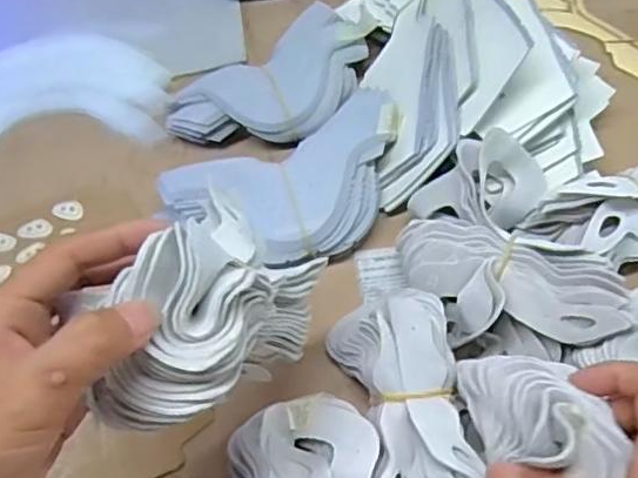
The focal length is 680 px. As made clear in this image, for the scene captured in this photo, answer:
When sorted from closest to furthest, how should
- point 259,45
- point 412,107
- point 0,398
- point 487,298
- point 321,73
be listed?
1. point 0,398
2. point 487,298
3. point 412,107
4. point 321,73
5. point 259,45

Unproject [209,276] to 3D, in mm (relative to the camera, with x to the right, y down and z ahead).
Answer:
(-42, 14, 262)

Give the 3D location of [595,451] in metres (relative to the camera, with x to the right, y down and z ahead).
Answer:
(0.121, 0.093, 0.297)

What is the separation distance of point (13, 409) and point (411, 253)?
0.861ft

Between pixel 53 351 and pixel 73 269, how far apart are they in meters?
0.047

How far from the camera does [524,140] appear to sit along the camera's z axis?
45.3 centimetres

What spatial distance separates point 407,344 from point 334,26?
1.002ft

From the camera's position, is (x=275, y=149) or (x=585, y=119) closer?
(x=585, y=119)

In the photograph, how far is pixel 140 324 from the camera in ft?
0.802

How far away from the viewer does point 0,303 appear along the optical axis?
24.6cm

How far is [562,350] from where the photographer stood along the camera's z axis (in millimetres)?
409

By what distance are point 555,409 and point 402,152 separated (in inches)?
9.01

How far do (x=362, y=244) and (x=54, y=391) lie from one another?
286 millimetres

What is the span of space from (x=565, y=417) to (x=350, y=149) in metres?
0.236

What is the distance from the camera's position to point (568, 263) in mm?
397

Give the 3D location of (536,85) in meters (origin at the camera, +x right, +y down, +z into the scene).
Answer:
(0.149, -0.105, 0.462)

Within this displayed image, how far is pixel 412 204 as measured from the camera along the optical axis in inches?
18.27

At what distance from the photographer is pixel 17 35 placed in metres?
0.625

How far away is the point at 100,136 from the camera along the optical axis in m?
0.553

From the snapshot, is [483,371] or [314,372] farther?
[314,372]

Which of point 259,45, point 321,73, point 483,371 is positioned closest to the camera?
point 483,371

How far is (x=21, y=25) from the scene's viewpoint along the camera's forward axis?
63.9 cm

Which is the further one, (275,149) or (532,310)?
(275,149)
